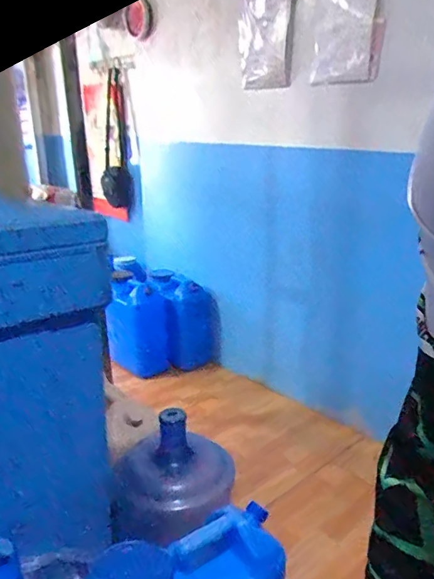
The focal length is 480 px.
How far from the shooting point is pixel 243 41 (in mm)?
1622

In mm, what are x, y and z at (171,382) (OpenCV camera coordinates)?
(-192, 397, 2017)

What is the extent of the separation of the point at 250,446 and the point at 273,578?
35.12 inches

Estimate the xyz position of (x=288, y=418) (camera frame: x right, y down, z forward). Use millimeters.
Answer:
(272, 493, 1785)

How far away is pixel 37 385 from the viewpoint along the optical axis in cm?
96.8

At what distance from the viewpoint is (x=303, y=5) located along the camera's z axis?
1.462 meters

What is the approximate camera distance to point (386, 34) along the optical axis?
4.456 feet

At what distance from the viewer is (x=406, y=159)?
189.2 cm

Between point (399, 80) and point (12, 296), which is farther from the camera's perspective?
point (399, 80)

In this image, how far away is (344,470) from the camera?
1.480 metres

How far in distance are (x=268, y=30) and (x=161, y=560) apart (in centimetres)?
153.0

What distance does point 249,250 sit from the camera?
5.658 ft

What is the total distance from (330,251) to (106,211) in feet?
3.267

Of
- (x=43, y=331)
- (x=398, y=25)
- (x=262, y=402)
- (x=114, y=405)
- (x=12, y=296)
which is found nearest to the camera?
(x=12, y=296)

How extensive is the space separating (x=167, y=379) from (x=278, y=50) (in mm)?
1295

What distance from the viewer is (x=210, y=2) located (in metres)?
1.988

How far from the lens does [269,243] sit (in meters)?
1.775

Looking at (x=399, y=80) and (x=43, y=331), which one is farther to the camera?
(x=399, y=80)

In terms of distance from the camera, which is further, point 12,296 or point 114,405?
point 114,405

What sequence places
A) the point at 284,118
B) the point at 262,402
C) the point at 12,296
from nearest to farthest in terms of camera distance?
the point at 12,296, the point at 284,118, the point at 262,402

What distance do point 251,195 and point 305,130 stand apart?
28.8 centimetres

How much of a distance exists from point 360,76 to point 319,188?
16.48 inches

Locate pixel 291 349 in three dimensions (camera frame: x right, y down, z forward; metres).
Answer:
(0.298, 0.244, 1.894)
